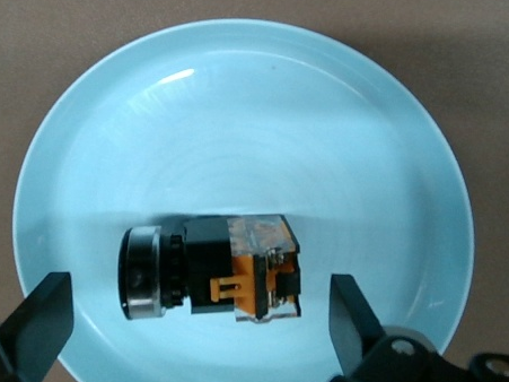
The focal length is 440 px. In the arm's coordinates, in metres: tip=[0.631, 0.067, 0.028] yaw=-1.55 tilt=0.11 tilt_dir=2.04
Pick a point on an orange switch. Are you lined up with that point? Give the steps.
Orange switch: pixel (212, 266)
Going straight down, the gripper lands at: (200, 298)
Gap right in the picture: about 0.005 m
Gap up in the picture: about 0.014 m
Picture right, in the arm's axes = (cos(yaw), sin(yaw)) = (cos(-1.55), sin(-1.55)) = (0.021, -1.000)
Picture up, in the arm's axes = (-sin(yaw), cos(yaw)) = (1.000, 0.021)
Move = gap right * picture right + gap up * picture up = 0.005 * (0.021, -1.000) + 0.014 * (1.000, 0.021) = (0.014, -0.005) m
Goal = tip + move = (0.631, 0.067) + (0.014, -0.005) = (0.645, 0.062) m
Distance to move = sqrt(0.014^2 + (-0.005)^2) = 0.015 m
Lined up (within 0.02 m)? 0.015 < 0.02, so yes
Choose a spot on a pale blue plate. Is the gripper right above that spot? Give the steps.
Pale blue plate: pixel (405, 150)
Going straight down, the gripper lands at: (200, 298)
Gap right in the picture: about 0.079 m
Gap up in the picture: about 0.052 m
Picture right, in the arm's axes = (cos(yaw), sin(yaw)) = (cos(-1.55), sin(-1.55)) = (0.021, -1.000)
Picture up, in the arm's axes = (-sin(yaw), cos(yaw)) = (1.000, 0.021)
Move = gap right * picture right + gap up * picture up = 0.079 * (0.021, -1.000) + 0.052 * (1.000, 0.021) = (0.054, -0.078) m
Goal = tip + move = (0.631, 0.067) + (0.054, -0.078) = (0.685, -0.011) m
Distance to move = sqrt(0.054^2 + (-0.078)^2) = 0.095 m
Lined up (within 0.02 m)? 0.095 >= 0.02, so no
